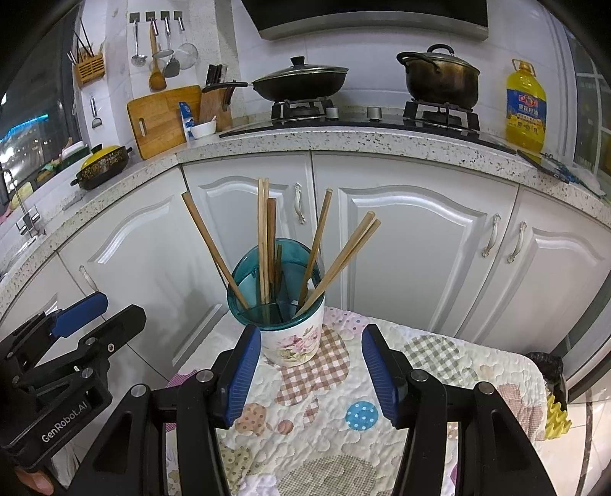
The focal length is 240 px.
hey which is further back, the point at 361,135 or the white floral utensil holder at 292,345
It's the point at 361,135.
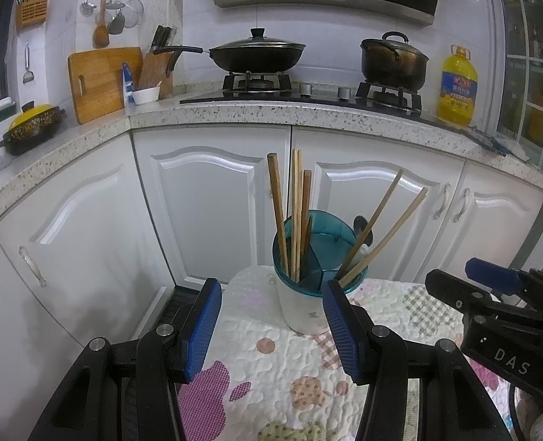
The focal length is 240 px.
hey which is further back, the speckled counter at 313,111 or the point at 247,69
It's the point at 247,69.
